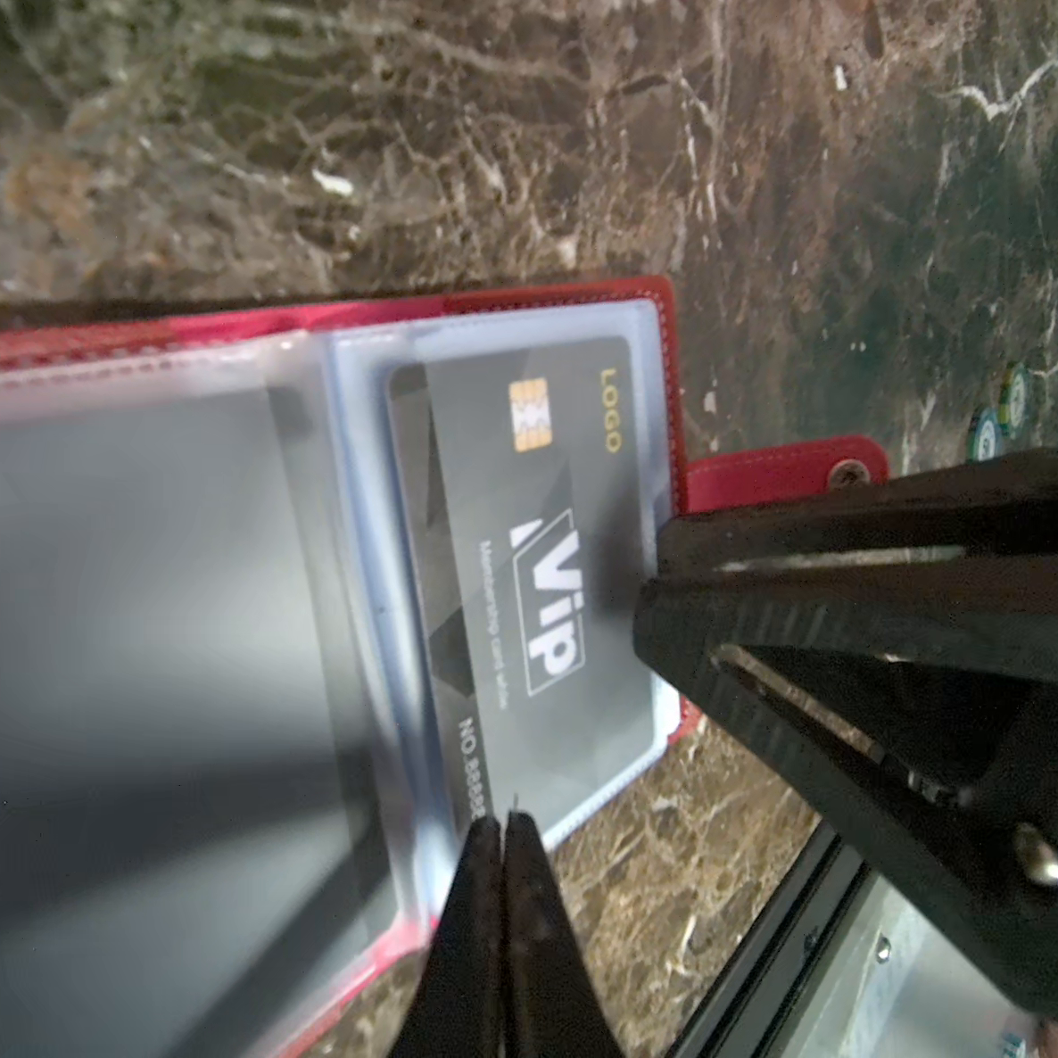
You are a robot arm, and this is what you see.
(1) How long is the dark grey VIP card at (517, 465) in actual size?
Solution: approximately 8.4cm
